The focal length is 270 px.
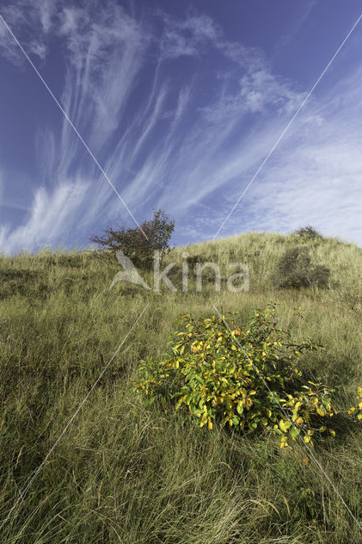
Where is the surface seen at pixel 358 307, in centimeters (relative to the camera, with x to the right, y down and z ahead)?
(511, 103, 793)

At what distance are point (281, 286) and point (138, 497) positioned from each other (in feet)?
36.1

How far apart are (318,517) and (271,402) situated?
0.95 m

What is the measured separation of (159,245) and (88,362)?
28.9 feet

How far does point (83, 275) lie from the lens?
997cm

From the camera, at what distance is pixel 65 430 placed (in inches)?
105

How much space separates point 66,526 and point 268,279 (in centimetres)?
1185

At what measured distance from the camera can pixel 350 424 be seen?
3.09m

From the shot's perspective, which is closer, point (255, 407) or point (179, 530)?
point (179, 530)

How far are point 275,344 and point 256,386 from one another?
54 centimetres

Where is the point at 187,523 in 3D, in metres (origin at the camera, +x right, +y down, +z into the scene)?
(0.05, 1.75, 1.91)

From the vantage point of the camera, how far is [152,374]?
139 inches

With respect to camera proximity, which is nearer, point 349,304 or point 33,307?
point 33,307

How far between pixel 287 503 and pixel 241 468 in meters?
0.56

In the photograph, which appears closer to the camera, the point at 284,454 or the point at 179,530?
the point at 179,530

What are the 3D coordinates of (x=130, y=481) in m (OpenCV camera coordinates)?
(-0.41, 1.68, 2.19)

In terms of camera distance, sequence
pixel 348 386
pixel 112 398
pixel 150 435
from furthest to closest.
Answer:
pixel 348 386 > pixel 112 398 > pixel 150 435

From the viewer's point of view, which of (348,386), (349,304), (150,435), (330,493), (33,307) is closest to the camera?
(330,493)

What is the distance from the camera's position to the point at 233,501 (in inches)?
79.1

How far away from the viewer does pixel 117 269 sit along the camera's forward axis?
11.1 meters

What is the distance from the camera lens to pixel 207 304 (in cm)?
821

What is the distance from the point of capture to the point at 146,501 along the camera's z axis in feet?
6.73

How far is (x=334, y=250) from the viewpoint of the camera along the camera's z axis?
18064mm
